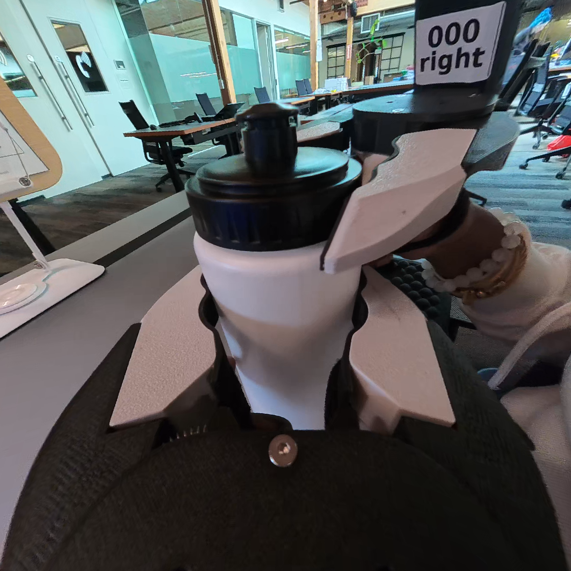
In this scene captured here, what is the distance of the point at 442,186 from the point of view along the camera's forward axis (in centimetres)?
7.3

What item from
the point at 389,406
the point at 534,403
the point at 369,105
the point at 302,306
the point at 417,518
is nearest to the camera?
the point at 417,518

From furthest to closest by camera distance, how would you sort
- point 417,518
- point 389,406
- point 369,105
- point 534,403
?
1. point 534,403
2. point 369,105
3. point 389,406
4. point 417,518

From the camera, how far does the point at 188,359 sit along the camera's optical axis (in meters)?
0.07

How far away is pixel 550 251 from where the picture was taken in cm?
19.8

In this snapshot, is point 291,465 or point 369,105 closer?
point 291,465

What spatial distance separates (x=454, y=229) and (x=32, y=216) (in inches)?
172.38

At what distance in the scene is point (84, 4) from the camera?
3.56 meters

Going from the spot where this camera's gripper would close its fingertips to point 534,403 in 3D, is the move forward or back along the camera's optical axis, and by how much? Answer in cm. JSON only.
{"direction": "forward", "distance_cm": 6.0}

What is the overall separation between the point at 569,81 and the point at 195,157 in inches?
217.70

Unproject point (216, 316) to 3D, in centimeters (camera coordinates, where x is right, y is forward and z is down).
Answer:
(-3.1, 10.8, 1.4)

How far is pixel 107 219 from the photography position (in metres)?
2.68

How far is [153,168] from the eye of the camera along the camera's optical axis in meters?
4.50

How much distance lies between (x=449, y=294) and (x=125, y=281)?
49.1cm

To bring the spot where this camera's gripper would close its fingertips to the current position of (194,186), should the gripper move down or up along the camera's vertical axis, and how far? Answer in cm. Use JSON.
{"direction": "up", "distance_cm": 2.3}

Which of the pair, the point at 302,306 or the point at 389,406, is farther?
the point at 302,306

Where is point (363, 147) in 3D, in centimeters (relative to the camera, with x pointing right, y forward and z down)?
(4.6, 14.2, -8.1)

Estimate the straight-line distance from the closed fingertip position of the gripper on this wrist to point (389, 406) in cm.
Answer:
9.6

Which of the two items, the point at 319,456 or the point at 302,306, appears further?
the point at 302,306

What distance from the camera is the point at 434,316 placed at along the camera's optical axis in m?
0.26

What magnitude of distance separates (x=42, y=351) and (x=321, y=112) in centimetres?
149.6

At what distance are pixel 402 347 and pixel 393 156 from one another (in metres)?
0.07

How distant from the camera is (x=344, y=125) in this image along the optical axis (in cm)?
13.9

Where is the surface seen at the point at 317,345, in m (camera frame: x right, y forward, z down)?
(0.013, 0.099, 0.025)

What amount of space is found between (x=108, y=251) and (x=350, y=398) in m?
0.60

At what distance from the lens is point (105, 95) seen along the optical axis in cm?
399.6

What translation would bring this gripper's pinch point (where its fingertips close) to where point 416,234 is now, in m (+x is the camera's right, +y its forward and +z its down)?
(0.043, -0.067, -0.007)
